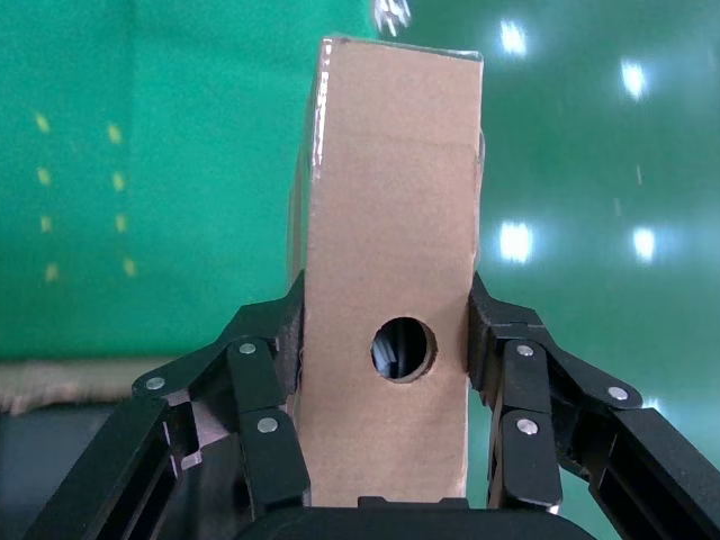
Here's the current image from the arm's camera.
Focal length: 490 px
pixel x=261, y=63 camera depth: 62.7 centimeters
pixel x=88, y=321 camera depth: 52.9 centimeters
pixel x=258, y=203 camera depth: 61.1 centimeters
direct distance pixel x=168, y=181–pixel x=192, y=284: 12.3 centimeters
